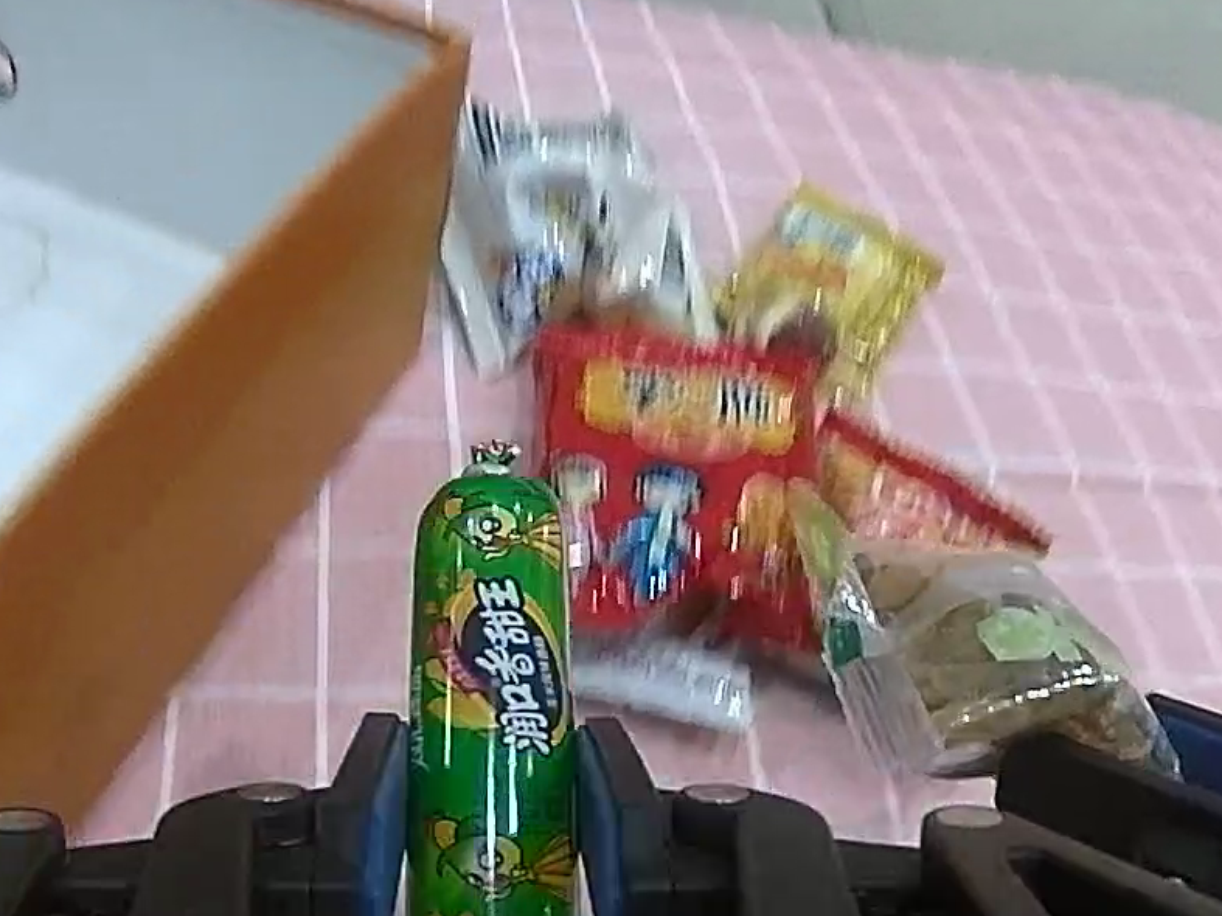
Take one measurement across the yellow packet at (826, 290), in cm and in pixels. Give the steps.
Real size: about 6.6 cm
Edges: (754, 244), (898, 337)
Size in pixels = sqrt((898 - 754)^2 + (337 - 244)^2) = 171 px
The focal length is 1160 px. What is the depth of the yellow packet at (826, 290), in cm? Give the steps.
Distance = focal length * real size / size in pixels = 1160 * 6.6 / 171 = 44.8 cm
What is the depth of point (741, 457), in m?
0.321
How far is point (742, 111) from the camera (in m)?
0.517
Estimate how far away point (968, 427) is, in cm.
40.4
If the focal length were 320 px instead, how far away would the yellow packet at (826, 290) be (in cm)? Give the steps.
Distance = focal length * real size / size in pixels = 320 * 6.6 / 171 = 12.4 cm
